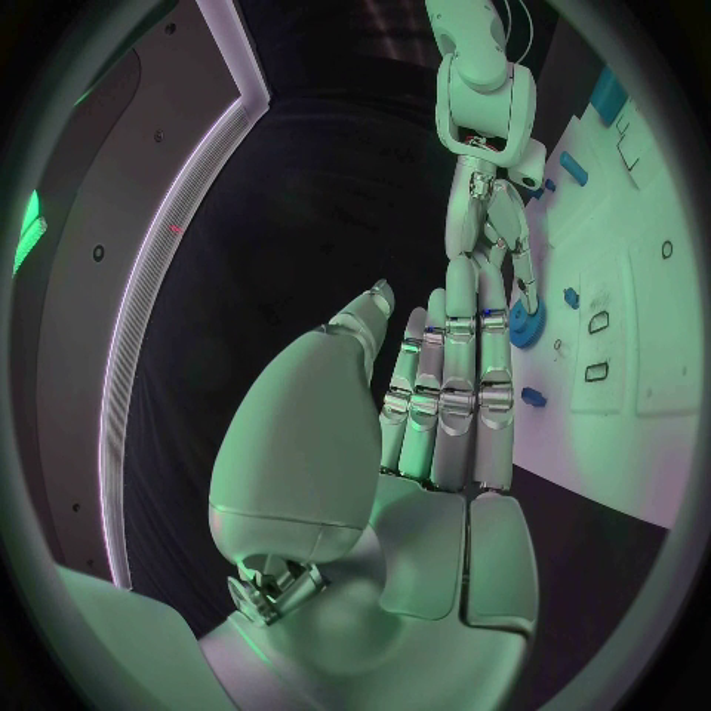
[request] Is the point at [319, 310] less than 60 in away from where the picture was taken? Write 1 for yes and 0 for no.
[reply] 1
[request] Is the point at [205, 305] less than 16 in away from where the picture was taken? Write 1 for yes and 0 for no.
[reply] 0
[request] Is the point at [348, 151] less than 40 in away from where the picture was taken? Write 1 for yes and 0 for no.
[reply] 1
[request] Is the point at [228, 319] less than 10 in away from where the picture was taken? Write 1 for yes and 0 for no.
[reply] 0
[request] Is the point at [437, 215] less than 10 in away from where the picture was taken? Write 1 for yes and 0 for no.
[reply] 0
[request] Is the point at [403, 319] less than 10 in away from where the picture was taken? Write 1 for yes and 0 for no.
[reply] 0
